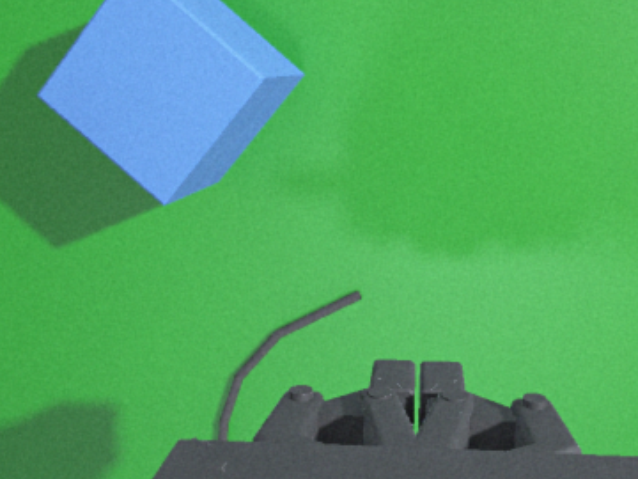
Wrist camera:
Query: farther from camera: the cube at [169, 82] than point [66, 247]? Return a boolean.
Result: False
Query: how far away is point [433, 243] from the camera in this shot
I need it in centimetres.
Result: Around 26.9 centimetres.
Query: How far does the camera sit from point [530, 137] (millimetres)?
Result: Around 254 millimetres.
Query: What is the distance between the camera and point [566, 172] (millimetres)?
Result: Around 254 millimetres.
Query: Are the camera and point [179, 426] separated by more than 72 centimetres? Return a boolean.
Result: False
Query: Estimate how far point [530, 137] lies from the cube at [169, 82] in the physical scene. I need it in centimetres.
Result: Around 11.6 centimetres.
